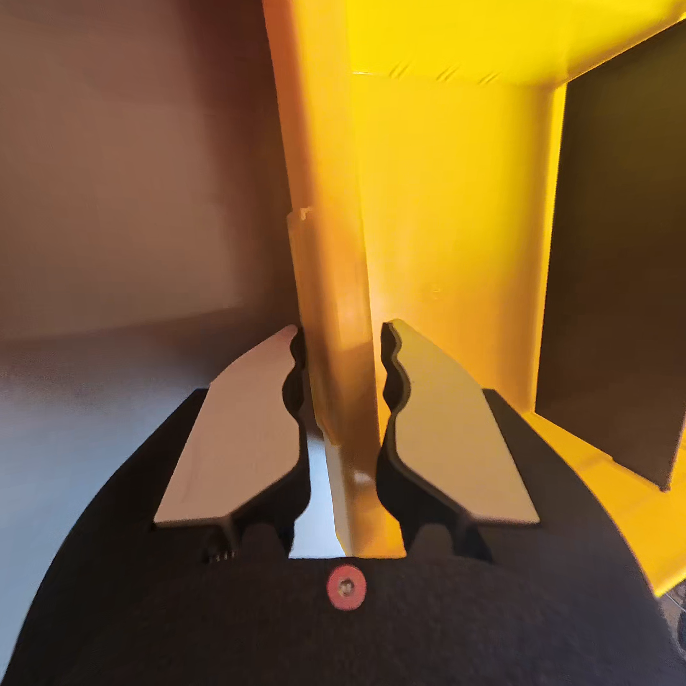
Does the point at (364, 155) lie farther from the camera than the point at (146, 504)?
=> Yes.
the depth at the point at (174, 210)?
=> 12.6cm.
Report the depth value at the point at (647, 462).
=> 15.9cm.
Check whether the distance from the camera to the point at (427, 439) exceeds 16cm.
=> No.
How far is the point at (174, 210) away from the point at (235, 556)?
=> 11.7cm.
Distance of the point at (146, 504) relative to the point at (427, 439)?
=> 5.9cm.
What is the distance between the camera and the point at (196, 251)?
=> 13.2cm.
